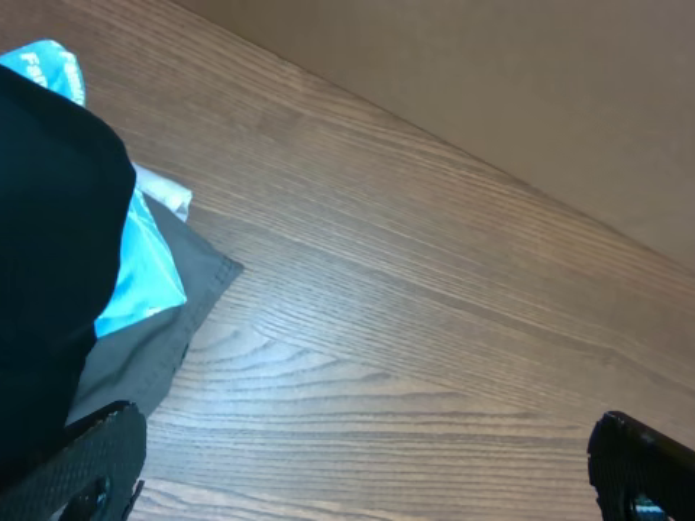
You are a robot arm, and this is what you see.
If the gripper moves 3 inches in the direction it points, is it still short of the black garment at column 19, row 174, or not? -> Yes.
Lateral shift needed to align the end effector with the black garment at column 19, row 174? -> 17.0 centimetres to the left.
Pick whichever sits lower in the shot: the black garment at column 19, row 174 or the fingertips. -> The fingertips.
